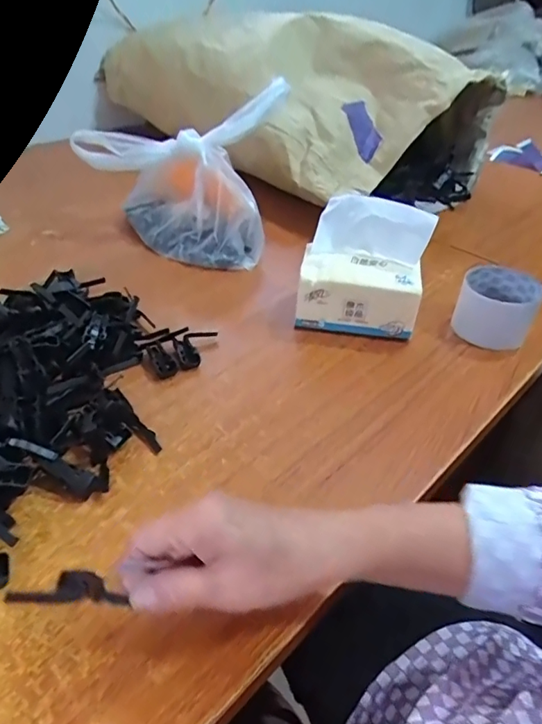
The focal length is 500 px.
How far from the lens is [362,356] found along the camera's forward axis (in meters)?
0.55

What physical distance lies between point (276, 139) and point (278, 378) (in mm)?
432

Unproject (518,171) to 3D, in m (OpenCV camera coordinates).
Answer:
(0.498, -0.383, 1.020)

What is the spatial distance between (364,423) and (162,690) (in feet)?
0.89

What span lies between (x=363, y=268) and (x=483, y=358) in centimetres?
16.5

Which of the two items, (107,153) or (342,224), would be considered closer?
(342,224)

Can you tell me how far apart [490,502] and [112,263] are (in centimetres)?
54.0

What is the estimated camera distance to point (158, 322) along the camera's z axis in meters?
0.59

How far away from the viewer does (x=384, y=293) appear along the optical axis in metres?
0.53

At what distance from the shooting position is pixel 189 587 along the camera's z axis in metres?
0.28

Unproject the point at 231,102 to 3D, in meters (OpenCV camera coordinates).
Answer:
(-0.064, -0.418, 0.819)

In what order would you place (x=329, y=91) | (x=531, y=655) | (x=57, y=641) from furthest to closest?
(x=329, y=91) → (x=531, y=655) → (x=57, y=641)

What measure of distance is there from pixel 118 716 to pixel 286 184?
0.71m

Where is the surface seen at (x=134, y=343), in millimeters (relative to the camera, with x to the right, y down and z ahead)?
(-143, -20, 530)

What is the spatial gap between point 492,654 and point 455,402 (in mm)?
219

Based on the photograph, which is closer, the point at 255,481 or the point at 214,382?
the point at 255,481

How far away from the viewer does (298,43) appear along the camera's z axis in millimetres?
816

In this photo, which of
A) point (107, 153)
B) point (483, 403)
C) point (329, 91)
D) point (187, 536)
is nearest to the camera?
point (187, 536)

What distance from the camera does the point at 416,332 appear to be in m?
0.57

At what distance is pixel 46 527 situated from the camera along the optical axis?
37.8cm

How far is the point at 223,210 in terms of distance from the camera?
654 millimetres

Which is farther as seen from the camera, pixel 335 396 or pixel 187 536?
pixel 335 396

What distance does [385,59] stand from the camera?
831 millimetres
